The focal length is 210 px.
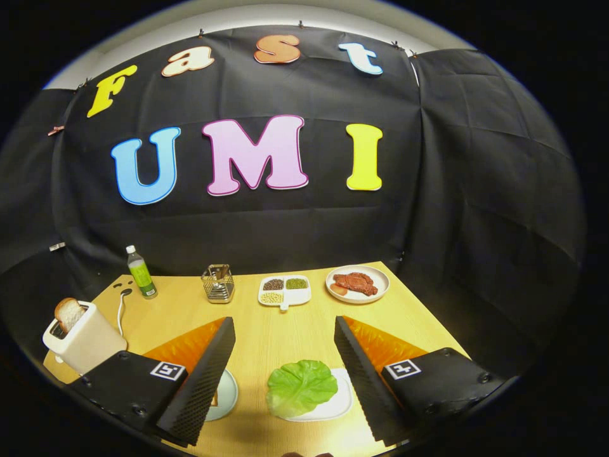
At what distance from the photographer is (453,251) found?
75.2cm

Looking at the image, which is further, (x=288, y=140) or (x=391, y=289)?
(x=288, y=140)

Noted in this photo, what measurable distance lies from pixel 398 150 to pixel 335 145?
30.4 cm

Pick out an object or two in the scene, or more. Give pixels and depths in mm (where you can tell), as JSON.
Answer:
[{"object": "wire holder", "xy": [219, 284]}, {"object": "cream toaster", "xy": [85, 340]}, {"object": "wooden table", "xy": [263, 330], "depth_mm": 458}, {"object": "white tray", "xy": [338, 407]}, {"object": "round plate", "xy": [227, 395]}, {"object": "green lettuce leaf", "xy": [300, 387]}]

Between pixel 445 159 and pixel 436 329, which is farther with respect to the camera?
pixel 445 159

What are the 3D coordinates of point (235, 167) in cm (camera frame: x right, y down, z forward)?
(-24.5, -25.3, 69.1)

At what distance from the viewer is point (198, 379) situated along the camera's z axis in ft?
0.188

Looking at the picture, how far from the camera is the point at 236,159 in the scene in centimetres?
67.8

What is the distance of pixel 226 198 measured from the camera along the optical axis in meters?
0.715

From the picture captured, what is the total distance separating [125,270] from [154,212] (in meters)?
0.391

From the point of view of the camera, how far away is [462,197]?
70.1 cm

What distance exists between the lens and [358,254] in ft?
2.911

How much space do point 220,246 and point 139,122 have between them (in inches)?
28.11

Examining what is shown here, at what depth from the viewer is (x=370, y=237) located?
0.878 metres

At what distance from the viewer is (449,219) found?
76.8 cm

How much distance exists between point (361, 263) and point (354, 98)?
83.3cm

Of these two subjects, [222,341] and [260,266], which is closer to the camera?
[222,341]

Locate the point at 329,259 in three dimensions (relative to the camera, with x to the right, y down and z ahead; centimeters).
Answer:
(10.7, 15.1, 86.4)
